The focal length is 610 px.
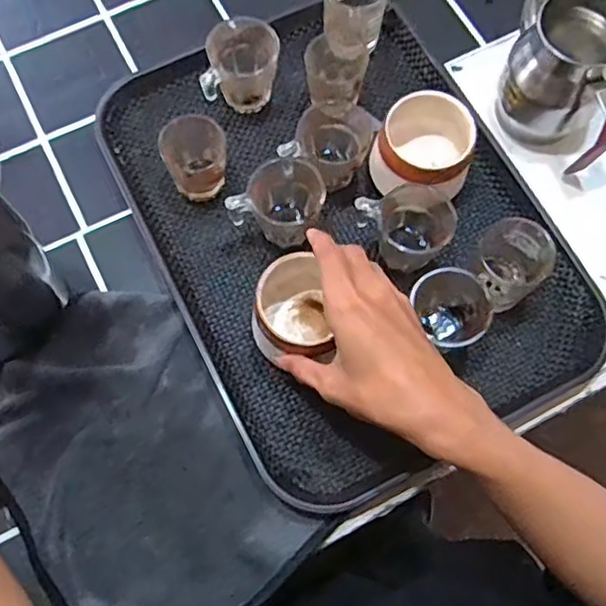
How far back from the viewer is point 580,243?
86.4cm

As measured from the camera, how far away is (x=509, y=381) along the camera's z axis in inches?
18.53

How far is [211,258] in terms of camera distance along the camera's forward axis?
500mm

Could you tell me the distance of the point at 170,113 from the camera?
53.8cm

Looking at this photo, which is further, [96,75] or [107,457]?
[96,75]

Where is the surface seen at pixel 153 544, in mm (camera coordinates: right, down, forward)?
(-108, 174, 433)

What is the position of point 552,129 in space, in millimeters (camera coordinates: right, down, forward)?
(211, -147, 524)

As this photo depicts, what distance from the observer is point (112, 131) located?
523 millimetres

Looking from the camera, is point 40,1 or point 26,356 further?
point 40,1

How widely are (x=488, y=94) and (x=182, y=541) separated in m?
0.455

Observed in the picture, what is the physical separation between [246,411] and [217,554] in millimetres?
103

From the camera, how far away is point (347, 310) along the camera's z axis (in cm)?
36.7

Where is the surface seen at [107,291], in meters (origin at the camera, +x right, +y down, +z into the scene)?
(-0.154, -0.009, 0.480)

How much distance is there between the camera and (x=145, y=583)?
0.425 meters

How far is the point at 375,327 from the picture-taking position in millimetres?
362

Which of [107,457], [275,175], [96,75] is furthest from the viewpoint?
[96,75]

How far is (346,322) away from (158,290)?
0.182 m

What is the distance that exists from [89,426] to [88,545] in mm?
84

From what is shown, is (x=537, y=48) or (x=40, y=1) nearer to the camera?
(x=537, y=48)

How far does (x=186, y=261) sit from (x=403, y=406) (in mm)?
231

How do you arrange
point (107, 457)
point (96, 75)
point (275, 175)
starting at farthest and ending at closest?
1. point (96, 75)
2. point (275, 175)
3. point (107, 457)

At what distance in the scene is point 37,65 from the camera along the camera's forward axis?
1.853ft

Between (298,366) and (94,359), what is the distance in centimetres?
16.7
